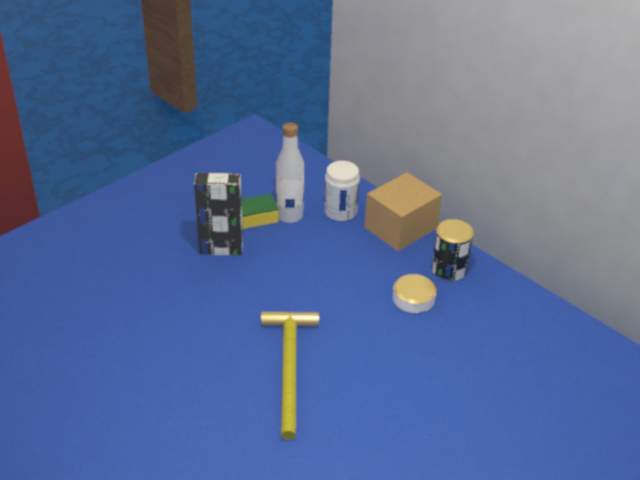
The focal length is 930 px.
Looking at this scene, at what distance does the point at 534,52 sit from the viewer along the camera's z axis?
2027 mm

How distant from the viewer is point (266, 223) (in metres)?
2.047

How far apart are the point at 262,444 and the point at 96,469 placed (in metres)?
0.278

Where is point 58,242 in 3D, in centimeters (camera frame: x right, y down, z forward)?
(-55.8, 0.5, 198.6)

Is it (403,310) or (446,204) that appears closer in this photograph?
(403,310)

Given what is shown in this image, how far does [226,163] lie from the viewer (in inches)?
87.59

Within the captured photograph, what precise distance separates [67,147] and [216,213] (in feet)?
6.568

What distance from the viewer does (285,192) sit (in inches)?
79.01

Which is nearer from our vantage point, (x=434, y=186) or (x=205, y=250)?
(x=205, y=250)

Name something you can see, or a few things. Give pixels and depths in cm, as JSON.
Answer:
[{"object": "sponge", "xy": [259, 211], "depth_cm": 202.2}, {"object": "can", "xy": [414, 293], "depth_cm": 184.1}]

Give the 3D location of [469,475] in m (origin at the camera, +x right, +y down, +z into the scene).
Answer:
(0.249, 0.393, 1.554)

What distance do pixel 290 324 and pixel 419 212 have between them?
0.394 metres

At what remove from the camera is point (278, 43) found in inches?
173.73

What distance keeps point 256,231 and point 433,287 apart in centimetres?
42.0

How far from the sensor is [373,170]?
2607 mm

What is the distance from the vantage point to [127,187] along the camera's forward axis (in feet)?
7.027

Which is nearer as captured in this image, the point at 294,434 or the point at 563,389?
the point at 294,434

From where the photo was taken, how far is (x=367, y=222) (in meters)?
2.034
